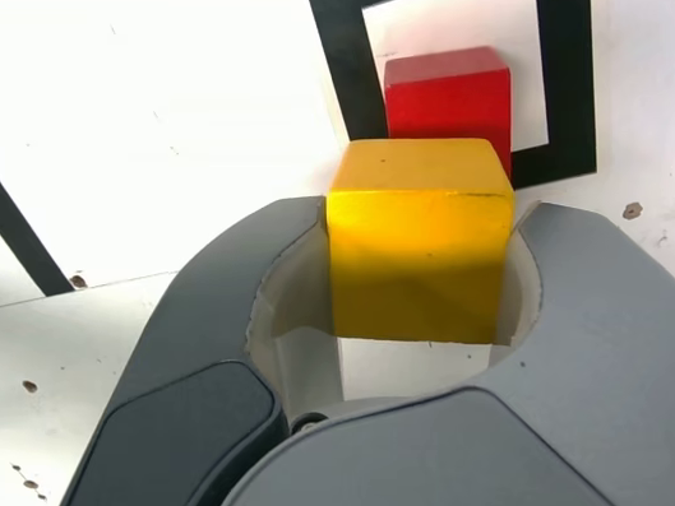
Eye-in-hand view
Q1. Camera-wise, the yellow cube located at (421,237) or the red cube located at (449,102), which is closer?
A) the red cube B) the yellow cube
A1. B

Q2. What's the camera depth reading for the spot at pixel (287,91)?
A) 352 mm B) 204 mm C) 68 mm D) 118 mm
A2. B

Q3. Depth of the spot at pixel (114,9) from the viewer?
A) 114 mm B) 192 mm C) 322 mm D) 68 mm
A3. B

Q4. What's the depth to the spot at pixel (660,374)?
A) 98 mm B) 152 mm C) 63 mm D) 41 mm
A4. C

